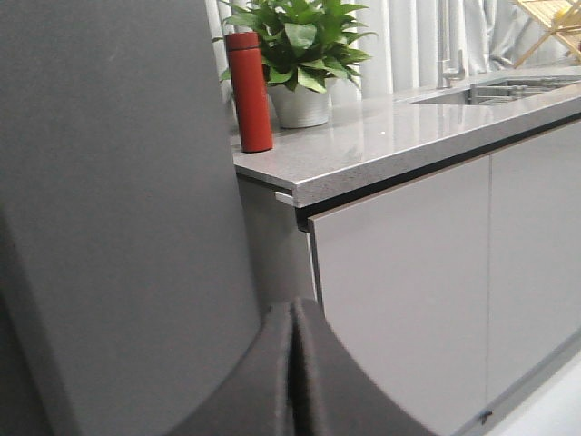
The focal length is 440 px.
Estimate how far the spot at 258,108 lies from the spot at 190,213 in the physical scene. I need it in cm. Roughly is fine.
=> Approx. 37 cm.
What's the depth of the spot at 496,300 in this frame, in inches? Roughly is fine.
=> Approx. 45 in.
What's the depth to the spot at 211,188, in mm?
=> Approx. 672 mm.
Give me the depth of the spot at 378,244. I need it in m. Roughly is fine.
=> Approx. 0.87 m.
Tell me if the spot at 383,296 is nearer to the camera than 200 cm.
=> Yes.
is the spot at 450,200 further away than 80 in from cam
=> No.
